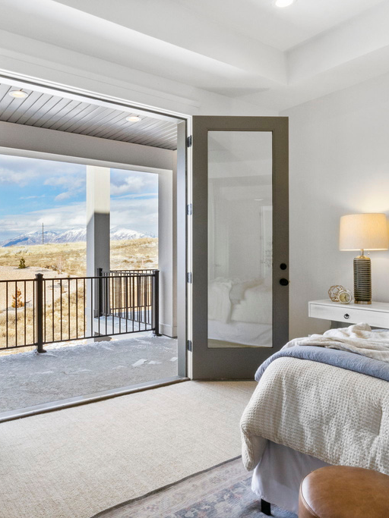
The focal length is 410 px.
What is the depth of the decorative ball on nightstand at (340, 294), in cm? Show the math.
Endpoints: (328, 294), (351, 294)
Actual span ~ 19.9 cm
Span in the image = 351 - 328 = 23 px
Distance from the camera = focal length * actual span / span in the image = 410 * 19.9 / 23 = 354.7 cm
